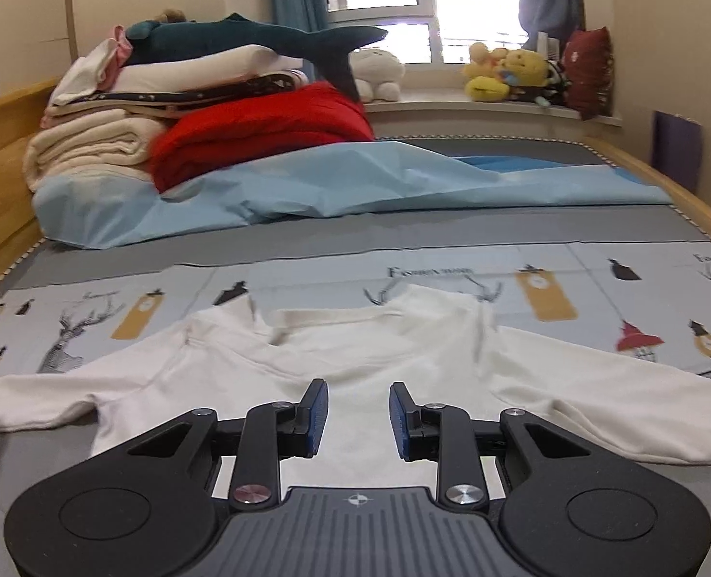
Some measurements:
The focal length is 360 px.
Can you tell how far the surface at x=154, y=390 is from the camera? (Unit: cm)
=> Close to 37.6 centimeters.
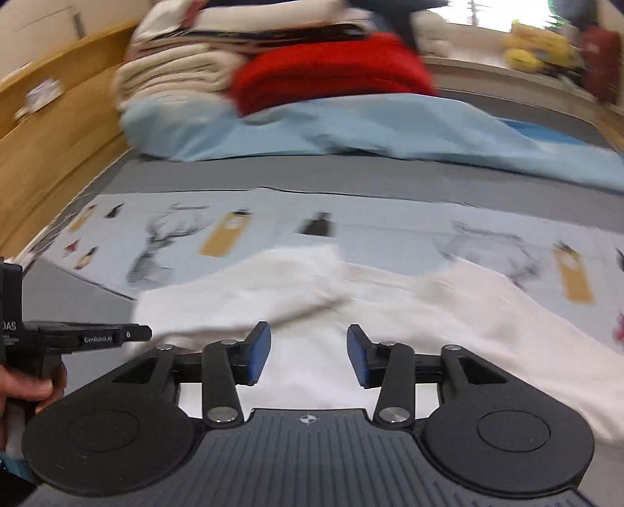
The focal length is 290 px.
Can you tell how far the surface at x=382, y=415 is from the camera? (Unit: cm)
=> Close to 5.7 centimeters.
